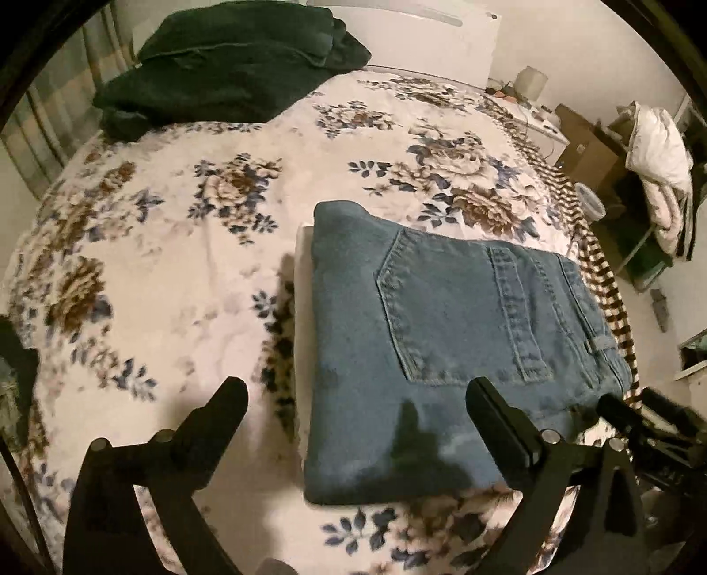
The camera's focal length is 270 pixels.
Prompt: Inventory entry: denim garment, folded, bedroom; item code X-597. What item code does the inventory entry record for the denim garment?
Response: X-597

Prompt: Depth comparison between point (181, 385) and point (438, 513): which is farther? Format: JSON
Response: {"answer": "point (181, 385)"}

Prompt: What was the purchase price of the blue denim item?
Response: The purchase price of the denim item cannot be determined from the photo.

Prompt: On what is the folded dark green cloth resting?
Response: The folded dark green cloth is resting on the bed.

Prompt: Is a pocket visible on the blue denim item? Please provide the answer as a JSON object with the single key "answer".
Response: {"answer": "yes"}

